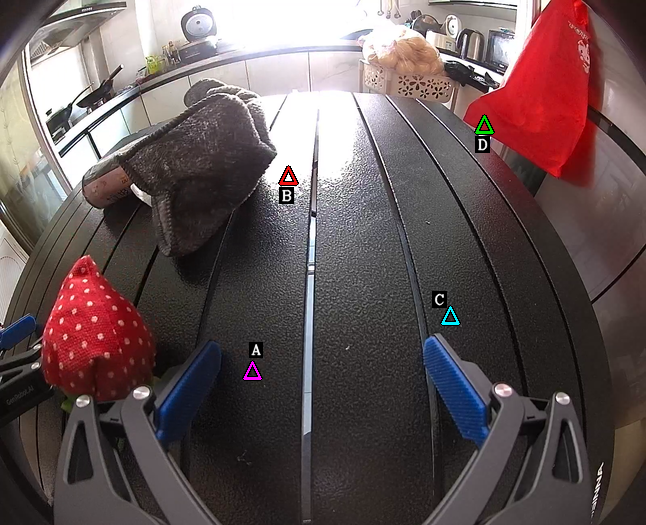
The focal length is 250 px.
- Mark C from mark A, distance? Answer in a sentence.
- It's about 10.7 centimeters.
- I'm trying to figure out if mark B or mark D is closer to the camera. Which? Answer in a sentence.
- Mark B is closest.
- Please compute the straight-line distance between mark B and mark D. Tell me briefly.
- Just about 62.8 centimeters.
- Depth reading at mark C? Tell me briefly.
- 12.3 centimeters, roughly.
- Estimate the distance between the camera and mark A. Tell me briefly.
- Close to 11.0 centimeters.
